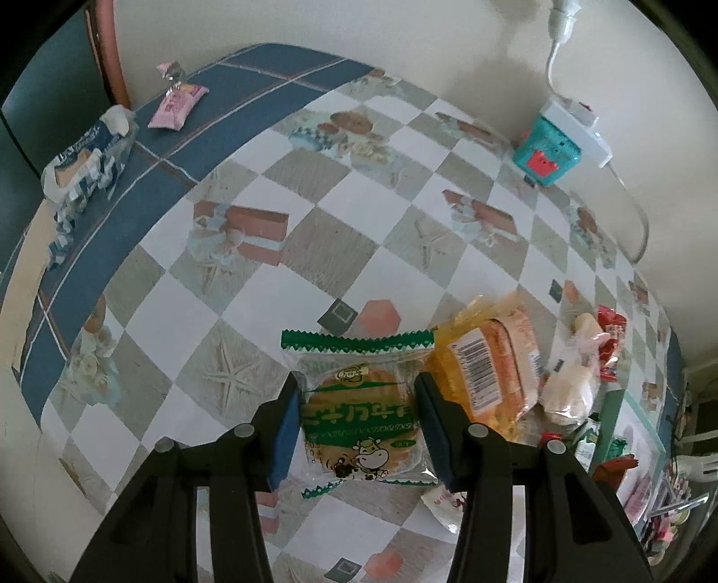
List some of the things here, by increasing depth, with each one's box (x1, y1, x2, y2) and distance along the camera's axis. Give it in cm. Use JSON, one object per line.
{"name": "clear plastic wrapped snack", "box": [282, 331, 436, 494], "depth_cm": 10.1}
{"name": "orange snack package", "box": [426, 293, 541, 440], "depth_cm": 15.6}
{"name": "clear plastic wrapped snack", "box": [540, 313, 609, 426], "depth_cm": 16.9}
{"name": "teal box", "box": [513, 117, 581, 186], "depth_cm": 26.4}

